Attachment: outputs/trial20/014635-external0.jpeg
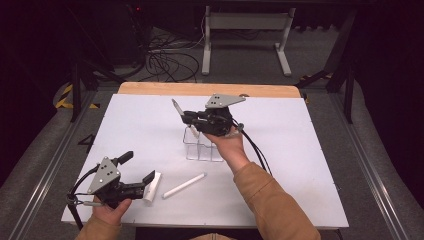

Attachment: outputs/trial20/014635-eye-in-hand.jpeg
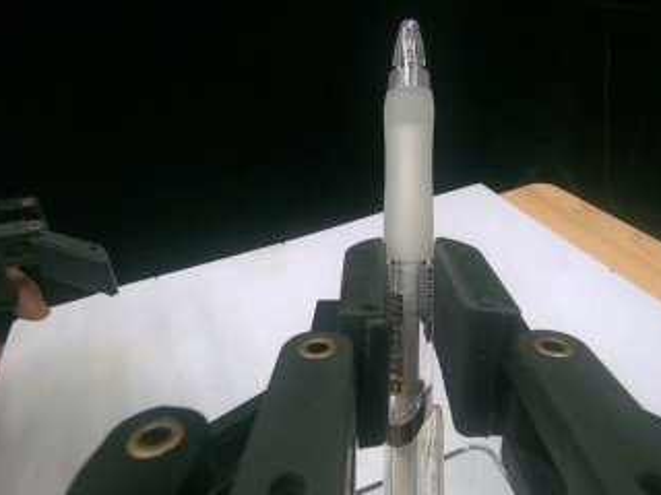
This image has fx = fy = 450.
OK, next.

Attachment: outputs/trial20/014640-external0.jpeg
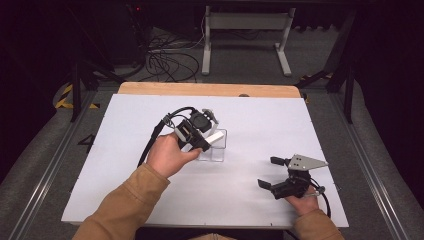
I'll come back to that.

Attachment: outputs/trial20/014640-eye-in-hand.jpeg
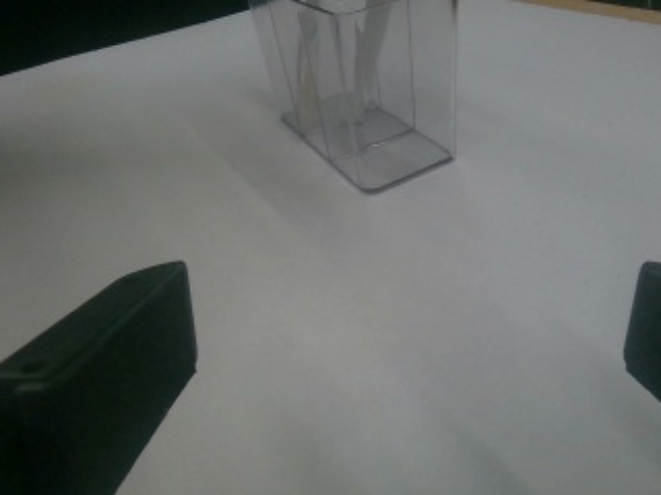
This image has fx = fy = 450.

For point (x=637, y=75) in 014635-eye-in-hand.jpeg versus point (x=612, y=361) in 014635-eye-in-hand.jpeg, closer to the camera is point (x=612, y=361) in 014635-eye-in-hand.jpeg.
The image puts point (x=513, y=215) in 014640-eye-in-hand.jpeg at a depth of 200mm.
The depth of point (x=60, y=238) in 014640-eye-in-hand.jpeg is 246mm.
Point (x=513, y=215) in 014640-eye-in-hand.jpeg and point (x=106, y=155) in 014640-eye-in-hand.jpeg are 266mm apart.
